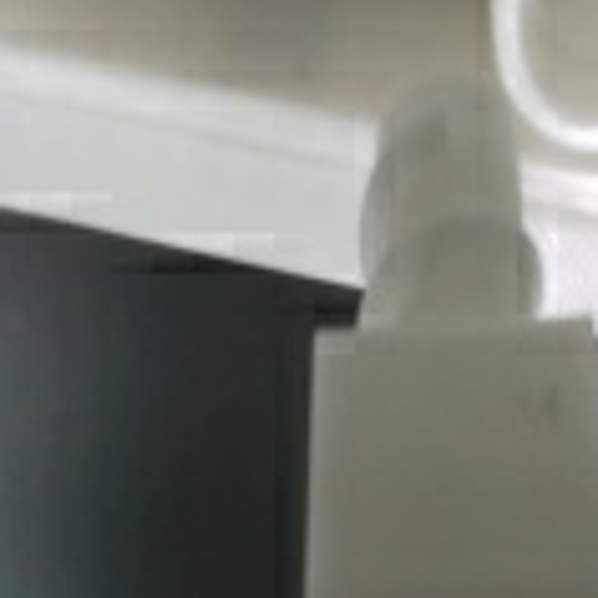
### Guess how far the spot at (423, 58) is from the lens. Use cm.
15.5 centimetres

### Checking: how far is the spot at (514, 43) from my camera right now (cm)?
12.8 centimetres

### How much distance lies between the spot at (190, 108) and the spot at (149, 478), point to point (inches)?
5.8 inches

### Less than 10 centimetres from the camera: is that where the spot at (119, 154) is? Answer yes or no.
no

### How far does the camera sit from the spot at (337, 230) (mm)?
158 millimetres

